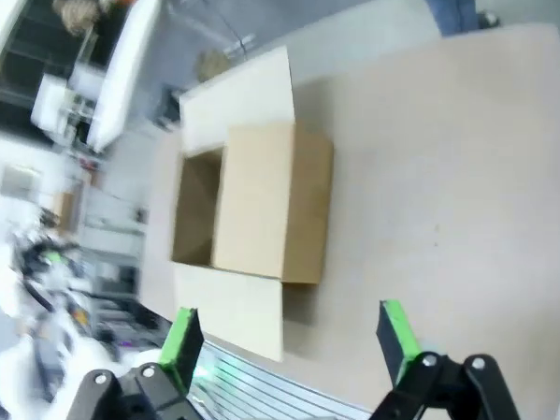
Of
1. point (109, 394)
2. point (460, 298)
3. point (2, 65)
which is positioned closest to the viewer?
point (109, 394)

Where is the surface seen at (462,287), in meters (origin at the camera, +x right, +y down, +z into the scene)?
(0.239, 0.100, 0.392)

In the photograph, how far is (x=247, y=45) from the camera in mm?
2507

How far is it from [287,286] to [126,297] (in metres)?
1.890

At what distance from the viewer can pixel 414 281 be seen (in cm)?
44.2

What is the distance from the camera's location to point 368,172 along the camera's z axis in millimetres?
528

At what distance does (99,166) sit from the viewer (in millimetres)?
4842

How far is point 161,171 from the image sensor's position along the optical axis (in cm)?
110.3

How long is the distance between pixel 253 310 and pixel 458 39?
550mm

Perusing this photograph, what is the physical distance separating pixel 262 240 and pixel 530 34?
0.524 metres

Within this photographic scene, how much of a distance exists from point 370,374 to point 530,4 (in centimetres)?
164.8

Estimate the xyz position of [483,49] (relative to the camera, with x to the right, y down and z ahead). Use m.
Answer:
(0.310, -0.245, 0.410)

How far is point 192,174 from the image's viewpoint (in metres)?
0.775

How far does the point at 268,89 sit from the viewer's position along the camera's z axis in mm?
560

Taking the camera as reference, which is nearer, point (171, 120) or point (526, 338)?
point (526, 338)

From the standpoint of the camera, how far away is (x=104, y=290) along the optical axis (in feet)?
7.883

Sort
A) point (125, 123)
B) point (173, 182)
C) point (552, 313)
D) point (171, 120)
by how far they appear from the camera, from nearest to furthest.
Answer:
point (552, 313) < point (173, 182) < point (125, 123) < point (171, 120)

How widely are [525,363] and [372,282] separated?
25.7cm

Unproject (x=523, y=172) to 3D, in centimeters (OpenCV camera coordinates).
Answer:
(31.2, -4.9, 35.6)

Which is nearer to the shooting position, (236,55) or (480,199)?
(480,199)

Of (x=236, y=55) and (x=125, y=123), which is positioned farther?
(x=236, y=55)

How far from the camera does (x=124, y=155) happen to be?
4.030 meters

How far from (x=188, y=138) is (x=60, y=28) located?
608.4 cm
